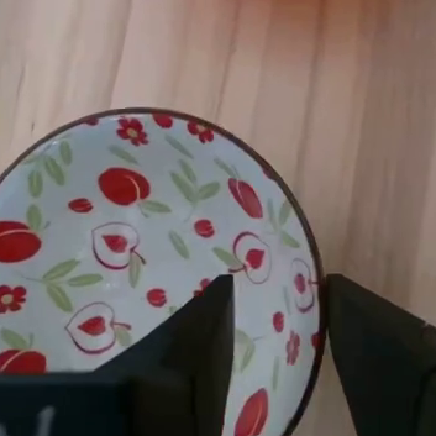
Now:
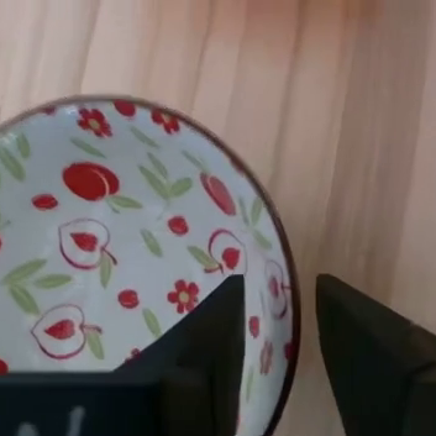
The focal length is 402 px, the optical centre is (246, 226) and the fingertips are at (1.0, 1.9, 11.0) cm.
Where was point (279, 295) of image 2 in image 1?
[306, 291]
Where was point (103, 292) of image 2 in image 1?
[132, 290]
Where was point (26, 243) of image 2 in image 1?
[63, 244]
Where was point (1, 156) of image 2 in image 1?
[46, 162]
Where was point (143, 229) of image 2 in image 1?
[171, 231]
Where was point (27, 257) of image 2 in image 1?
[64, 257]
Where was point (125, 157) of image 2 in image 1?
[158, 164]
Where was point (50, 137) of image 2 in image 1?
[90, 145]
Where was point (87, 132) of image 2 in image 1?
[124, 141]
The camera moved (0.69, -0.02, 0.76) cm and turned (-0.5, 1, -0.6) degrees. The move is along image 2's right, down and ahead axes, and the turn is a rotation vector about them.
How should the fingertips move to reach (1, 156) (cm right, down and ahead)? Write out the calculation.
Same point in image 1: (46, 162)
Lens distortion: small
With the camera's turn undone = (46, 162) rotated by (0.5, -1, 0.6) degrees = (38, 156)
Parallax in x = 38 - 1 = 37 px
Pixels from centre = 38 - 246 = -208 px
Depth = (focal length * move right - pixels from centre * move ahead) / parallax = (402 * 0.69 - (-208) * 0.76) / 37 = (277.38 - (-158.08)) / 37 = 435.46 / 37 = 11.8 cm
Right of the camera = (x - centre x) * depth / focal length = (1 - 246) * 11.8 / 402 = -7.2 cm
Down from the camera = (y - centre y) * depth / focal length = (156 - 226) * 11.8 / 402 = -2.1 cm
Offset = (right, down, depth) - fingertips = (-7.2, -2.1, 11.8) - (1.0, 1.9, 11.0) = (-8.2, -4.0, 0.8) cm
Would closing now pinch that exact spot? no
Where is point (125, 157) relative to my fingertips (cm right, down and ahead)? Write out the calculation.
Same point in image 1: (158, 164)
Lens distortion: small
With the camera's turn undone = (158, 164) rotated by (0.5, -1, 0.6) degrees = (151, 159)
Parallax in x = 151 - 125 = 26 px
Pixels from centre = 151 - 246 = -95 px
Depth = (focal length * move right - pixels from centre * move ahead) / parallax = (402 * 0.69 - (-95) * 0.76) / 26 = (277.38 - (-72.2)) / 26 = 349.58 / 26 = 13.4 cm
Right of the camera = (x - centre x) * depth / focal length = (125 - 246) * 13.4 / 402 = -4.0 cm
Down from the camera = (y - centre y) * depth / focal length = (157 - 226) * 13.4 / 402 = -2.3 cm
Offset = (right, down, depth) - fingertips = (-4.0, -2.3, 13.4) - (1.0, 1.9, 11.0) = (-5.0, -4.2, 2.4) cm
Would closing now pinch that exact spot? no
